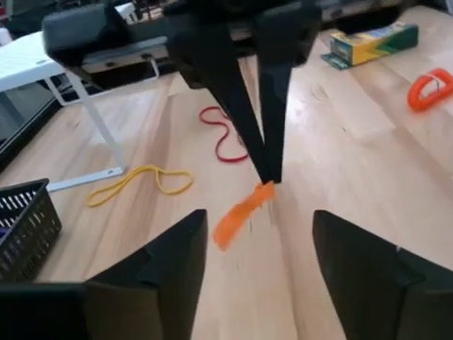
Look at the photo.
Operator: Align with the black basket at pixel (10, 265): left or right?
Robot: Left
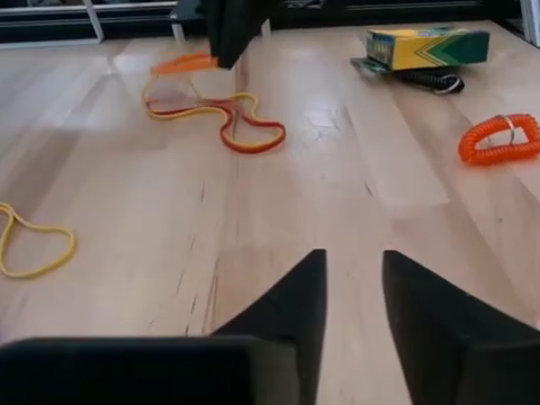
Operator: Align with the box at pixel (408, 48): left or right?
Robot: Right
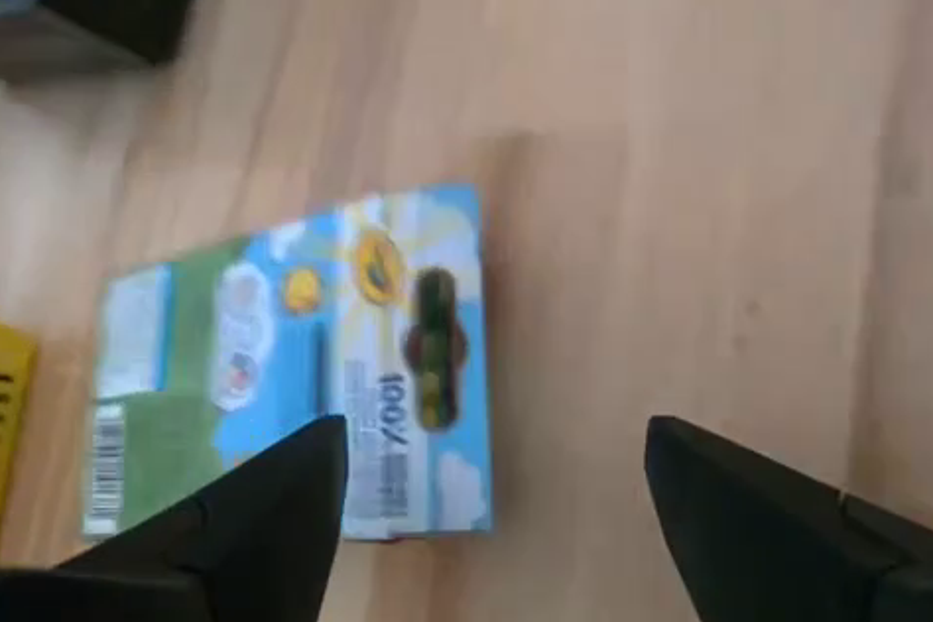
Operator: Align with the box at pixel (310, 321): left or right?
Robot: Left
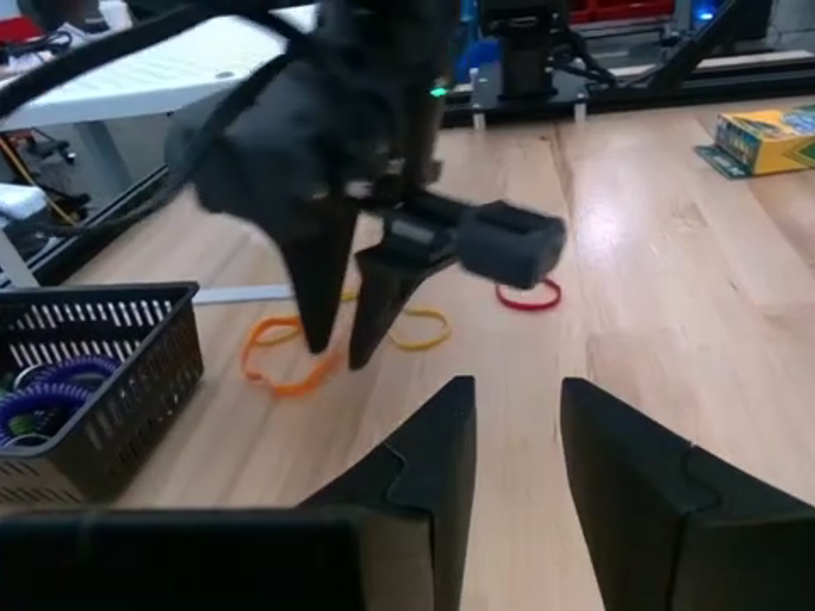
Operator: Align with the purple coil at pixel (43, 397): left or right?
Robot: Left
